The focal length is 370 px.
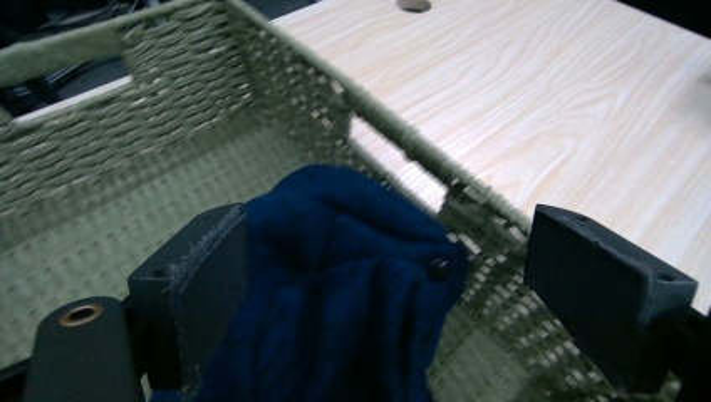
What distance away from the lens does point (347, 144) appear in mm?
253

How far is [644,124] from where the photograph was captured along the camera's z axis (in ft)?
1.25

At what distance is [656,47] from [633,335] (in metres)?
0.57

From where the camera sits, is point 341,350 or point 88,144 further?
point 88,144

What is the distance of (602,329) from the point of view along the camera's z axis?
73 millimetres

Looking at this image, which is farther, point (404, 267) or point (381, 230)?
point (381, 230)

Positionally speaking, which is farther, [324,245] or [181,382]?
[324,245]

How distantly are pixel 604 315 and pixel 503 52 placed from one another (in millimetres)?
449

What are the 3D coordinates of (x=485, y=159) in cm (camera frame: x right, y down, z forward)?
(12.2, -3.9, 34.3)

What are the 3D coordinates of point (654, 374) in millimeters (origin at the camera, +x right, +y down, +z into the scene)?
(55, 32, 67)

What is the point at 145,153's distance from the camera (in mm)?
322

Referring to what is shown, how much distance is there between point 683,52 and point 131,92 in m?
0.63

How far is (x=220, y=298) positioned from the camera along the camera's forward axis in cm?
8.1

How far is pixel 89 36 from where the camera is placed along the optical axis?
0.24m

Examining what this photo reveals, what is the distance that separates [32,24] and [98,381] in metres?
2.20

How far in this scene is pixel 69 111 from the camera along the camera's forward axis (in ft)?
0.86

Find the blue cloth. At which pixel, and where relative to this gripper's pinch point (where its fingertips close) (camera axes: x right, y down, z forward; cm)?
(352, 277), offset (-1.1, 2.3, 3.4)

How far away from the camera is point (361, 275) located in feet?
0.48
